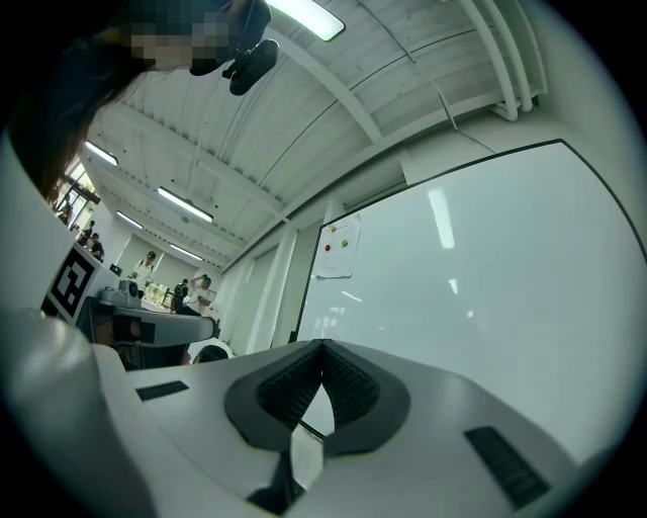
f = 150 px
> The spot at (340, 202) is how far from the camera? Reply in plain English.
Close to 1.72 m.
> Is the spot at (254, 125) more in the foreground than the spot at (432, 177)?
no
> Determine whether the spot at (387, 226) is positioned farther from the camera than the spot at (338, 213).
no
